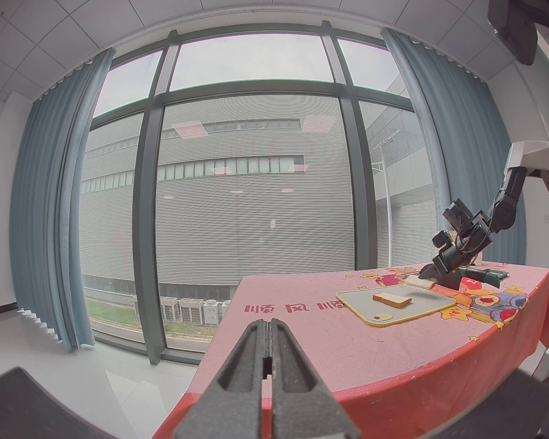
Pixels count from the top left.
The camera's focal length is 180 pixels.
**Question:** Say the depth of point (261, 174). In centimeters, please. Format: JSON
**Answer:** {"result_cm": 119.9}

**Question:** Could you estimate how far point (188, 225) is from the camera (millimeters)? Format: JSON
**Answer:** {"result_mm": 1157}

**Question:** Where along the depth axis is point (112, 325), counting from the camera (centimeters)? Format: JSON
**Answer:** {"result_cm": 102.5}

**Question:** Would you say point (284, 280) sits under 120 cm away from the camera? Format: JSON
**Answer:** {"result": true}

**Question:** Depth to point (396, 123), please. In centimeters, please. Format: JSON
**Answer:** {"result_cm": 121.0}

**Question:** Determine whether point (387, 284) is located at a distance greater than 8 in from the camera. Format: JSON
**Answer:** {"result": true}

